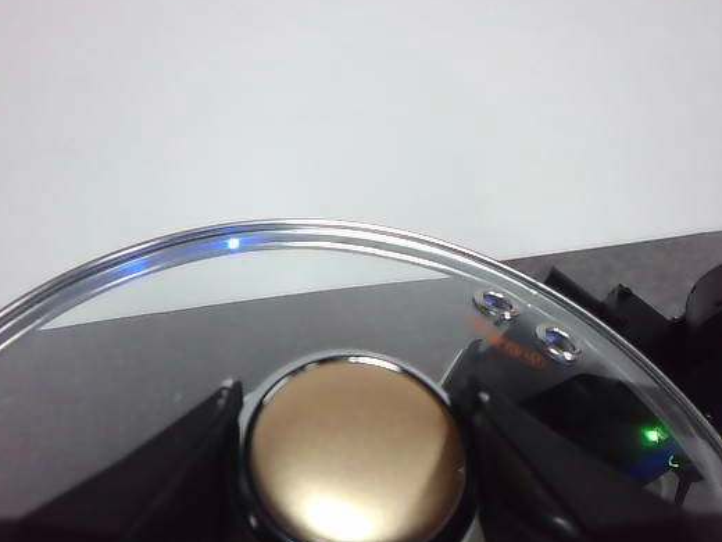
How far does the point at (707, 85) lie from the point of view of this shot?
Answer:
Depth: 98.8 cm.
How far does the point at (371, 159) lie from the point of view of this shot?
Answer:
Depth: 87.7 cm.
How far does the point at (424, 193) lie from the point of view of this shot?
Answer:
Depth: 93.0 cm.
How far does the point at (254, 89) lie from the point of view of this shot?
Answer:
Depth: 77.7 cm.
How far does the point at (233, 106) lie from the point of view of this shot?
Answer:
Depth: 77.9 cm.
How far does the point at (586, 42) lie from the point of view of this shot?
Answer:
Depth: 88.9 cm.
